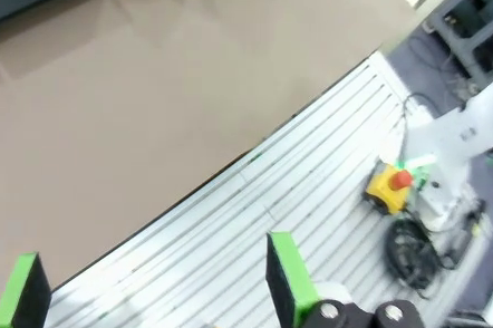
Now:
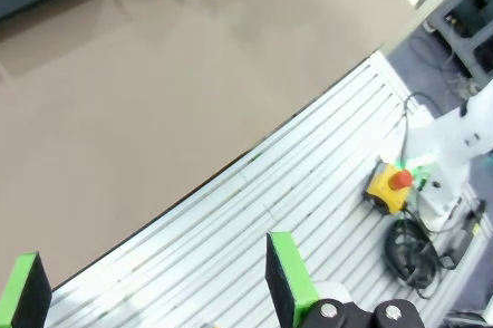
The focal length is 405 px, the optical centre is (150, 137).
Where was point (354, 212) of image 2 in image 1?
[353, 212]
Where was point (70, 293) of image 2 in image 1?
[70, 294]
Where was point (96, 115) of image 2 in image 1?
[96, 116]
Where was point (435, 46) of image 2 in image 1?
[434, 46]
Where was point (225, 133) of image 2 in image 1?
[225, 133]
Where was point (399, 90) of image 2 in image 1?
[398, 91]
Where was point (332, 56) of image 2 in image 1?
[332, 56]
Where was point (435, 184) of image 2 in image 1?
[434, 184]
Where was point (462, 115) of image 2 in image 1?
[461, 115]
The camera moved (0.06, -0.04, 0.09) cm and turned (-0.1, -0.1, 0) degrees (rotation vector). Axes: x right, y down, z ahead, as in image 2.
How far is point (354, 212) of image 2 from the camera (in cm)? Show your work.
Match in image 1: (353, 212)
Lens distortion: too large to triangulate
Depth by eye ≈ 74.7 cm
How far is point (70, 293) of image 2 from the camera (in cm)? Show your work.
Match in image 1: (70, 294)
Lens distortion: too large to triangulate
Depth by eye ≈ 61.6 cm
